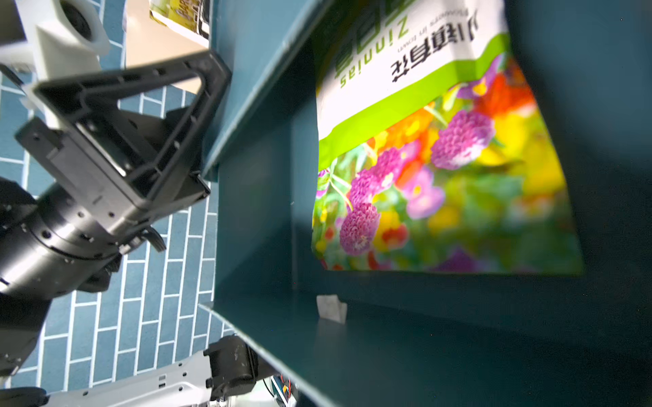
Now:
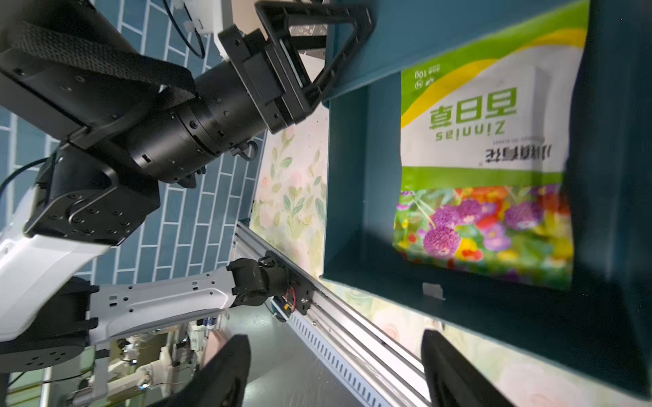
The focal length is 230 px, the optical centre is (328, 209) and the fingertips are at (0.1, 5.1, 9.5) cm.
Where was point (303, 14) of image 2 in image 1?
[115, 83]
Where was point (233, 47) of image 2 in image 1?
[34, 144]
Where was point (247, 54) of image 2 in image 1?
[52, 148]
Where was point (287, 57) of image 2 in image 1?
[92, 142]
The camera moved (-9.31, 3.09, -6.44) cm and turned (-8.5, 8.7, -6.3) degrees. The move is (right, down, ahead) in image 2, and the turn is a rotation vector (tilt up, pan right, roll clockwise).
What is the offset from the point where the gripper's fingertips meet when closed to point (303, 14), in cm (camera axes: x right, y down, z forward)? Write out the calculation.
Same point in image 1: (115, 83)
Lens distortion: small
Corrected for the turn = (115, 83) rotated by (8.5, -8.7, 6.3) degrees = (27, -30)
Disparity in x = 27 - 303 = -276 px
Pixels from centre = 27 - 328 = -301 px
Depth = (focal length * move right - pixels from centre * move ahead) / disparity = (230 * (-9.31) - (-301) * (-6.44)) / (-276) = (-2141.3 - 1938.44) / (-276) = -4079.74 / (-276) = 14.8 cm
Right of the camera: about -1.6 cm
Down from the camera: about -11.8 cm
From the fingertips = (right, down, depth) - fingertips = (-1.6, -11.8, 14.8) - (0.1, 5.1, 9.5) = (-1.7, -16.9, 5.3) cm
Is that point where the fingertips would close? no
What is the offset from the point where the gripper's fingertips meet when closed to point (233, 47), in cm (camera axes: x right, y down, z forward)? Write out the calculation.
Same point in image 1: (34, 144)
Lens distortion: small
Corrected for the turn = (34, 144) rotated by (8.5, -8.7, 6.3) degrees = (-98, 35)
Disparity in x = -98 - 233 = -331 px
Pixels from centre = -98 - 328 = -426 px
Depth = (focal length * move right - pixels from centre * move ahead) / disparity = (230 * (-9.31) - (-426) * (-6.44)) / (-331) = (-2141.3 - 2743.44) / (-331) = -4884.74 / (-331) = 14.8 cm
Right of the camera: about -6.1 cm
Down from the camera: about -9.8 cm
From the fingertips = (right, down, depth) - fingertips = (-6.1, -9.8, 14.8) - (0.1, 5.1, 9.5) = (-6.2, -14.9, 5.3) cm
Is that point where the fingertips would close? no
